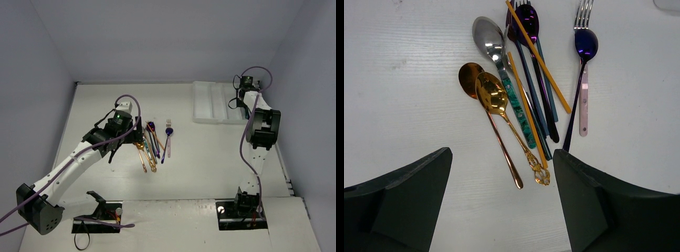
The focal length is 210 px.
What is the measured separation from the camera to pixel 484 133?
0.314 m

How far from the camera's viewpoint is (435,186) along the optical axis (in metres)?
0.120

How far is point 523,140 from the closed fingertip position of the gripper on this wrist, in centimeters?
17.8

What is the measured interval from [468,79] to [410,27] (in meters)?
0.111

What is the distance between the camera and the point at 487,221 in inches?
12.92

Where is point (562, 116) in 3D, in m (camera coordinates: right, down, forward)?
(0.085, -0.021, 0.330)

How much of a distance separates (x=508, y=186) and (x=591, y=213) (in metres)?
0.254

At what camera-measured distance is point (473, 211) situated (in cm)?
32.3

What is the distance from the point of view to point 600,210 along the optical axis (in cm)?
7.5

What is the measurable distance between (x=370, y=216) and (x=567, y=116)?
30.4 cm

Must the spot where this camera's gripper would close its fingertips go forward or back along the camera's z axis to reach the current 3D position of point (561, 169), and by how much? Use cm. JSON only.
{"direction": "back", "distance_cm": 1.8}

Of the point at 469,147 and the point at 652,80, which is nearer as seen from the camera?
the point at 469,147

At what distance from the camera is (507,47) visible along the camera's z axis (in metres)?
0.305

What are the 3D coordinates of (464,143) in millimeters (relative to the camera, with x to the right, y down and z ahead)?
(-69, 22, 311)

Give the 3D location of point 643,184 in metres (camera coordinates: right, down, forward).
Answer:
(0.240, 0.101, 0.366)

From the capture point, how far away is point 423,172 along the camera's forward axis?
0.103m

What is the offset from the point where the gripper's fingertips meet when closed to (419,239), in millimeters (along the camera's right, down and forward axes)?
(-38, 37, -51)

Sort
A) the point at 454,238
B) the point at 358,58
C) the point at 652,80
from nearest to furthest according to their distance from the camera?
the point at 358,58 < the point at 454,238 < the point at 652,80

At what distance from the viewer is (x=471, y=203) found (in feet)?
1.054

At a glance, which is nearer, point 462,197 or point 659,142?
point 462,197

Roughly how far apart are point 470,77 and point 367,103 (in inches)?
5.88

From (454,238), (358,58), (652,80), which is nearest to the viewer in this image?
(358,58)

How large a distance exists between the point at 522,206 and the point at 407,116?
22.5 cm

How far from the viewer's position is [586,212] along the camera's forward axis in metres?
0.089

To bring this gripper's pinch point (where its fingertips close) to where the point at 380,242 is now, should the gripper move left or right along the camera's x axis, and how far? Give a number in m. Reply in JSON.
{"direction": "left", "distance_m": 0.040}

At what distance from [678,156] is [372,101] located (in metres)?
0.518
